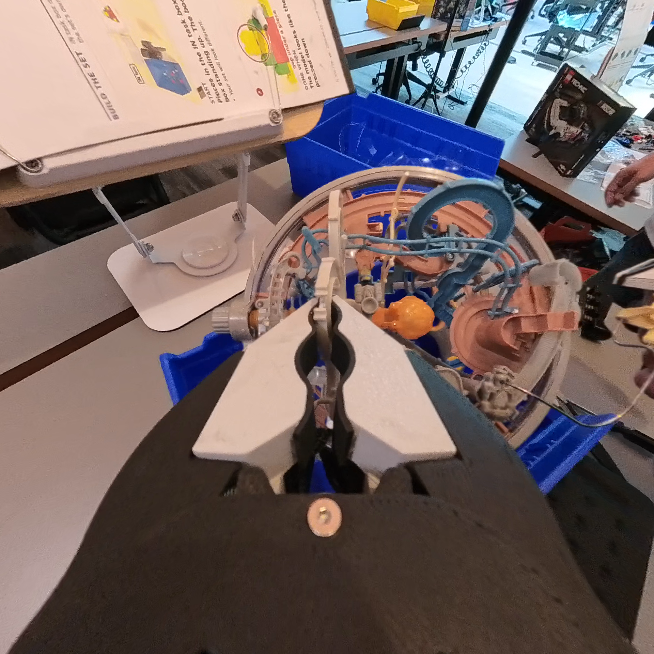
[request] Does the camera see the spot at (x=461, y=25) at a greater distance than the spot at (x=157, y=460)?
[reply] Yes
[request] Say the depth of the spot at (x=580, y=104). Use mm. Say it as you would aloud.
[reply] One thousand one hundred thirty-eight millimetres
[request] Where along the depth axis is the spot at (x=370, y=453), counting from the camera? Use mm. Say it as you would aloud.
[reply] Sixty-eight millimetres
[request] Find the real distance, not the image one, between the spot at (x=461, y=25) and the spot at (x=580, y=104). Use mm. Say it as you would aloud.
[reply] One thousand seven hundred seventy-two millimetres
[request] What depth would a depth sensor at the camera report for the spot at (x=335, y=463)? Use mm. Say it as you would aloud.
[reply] One hundred forty-seven millimetres
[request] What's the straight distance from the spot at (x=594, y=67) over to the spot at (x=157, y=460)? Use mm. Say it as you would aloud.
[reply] Five thousand nine hundred eighty-nine millimetres
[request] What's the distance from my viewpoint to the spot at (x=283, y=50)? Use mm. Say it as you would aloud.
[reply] Two hundred sixty-five millimetres
